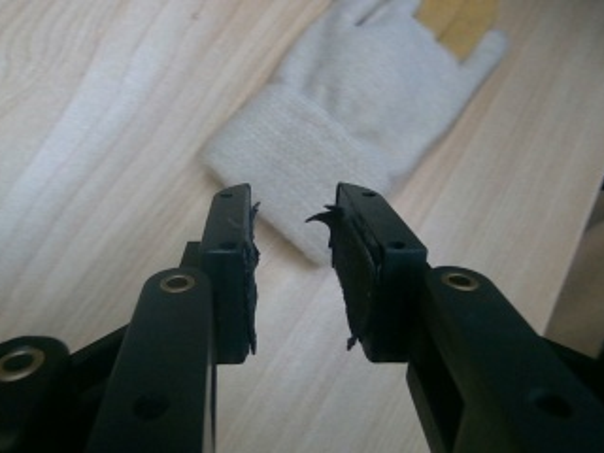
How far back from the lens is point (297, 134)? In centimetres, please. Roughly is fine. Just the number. 18
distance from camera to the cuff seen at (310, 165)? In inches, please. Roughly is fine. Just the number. 7
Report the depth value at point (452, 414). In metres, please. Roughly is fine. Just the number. 0.07
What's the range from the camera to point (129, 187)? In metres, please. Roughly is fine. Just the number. 0.17
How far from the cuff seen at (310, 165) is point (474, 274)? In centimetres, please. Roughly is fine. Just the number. 11
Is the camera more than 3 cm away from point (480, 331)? Yes
